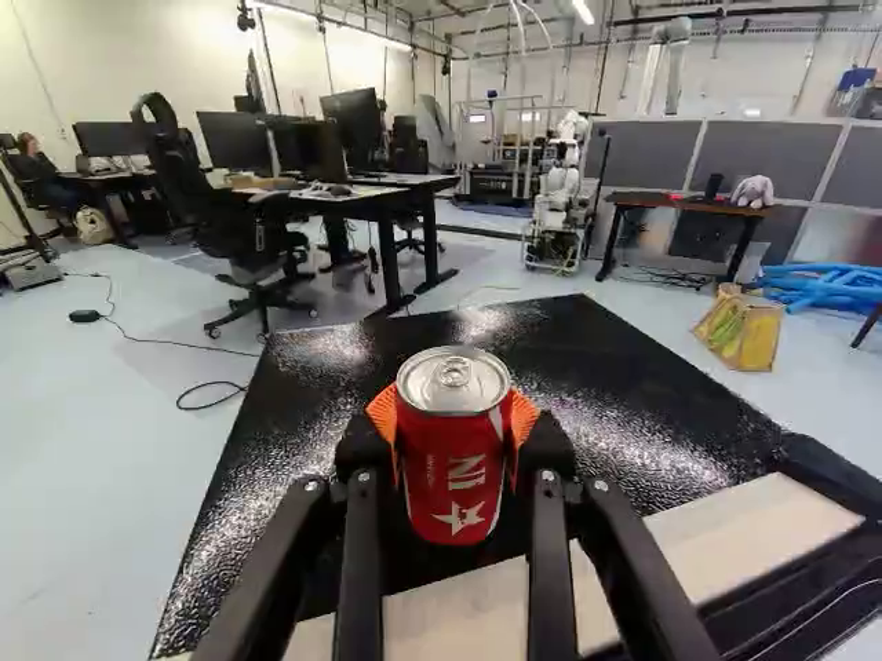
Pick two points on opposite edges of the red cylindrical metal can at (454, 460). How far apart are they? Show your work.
Actual size ~ 11.3 cm
Opposite edges: (454, 346), (454, 544)
Apparent size = 544 - 346 = 198 px
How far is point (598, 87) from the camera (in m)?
5.936
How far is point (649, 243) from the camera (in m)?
2.958
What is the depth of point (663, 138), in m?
2.674
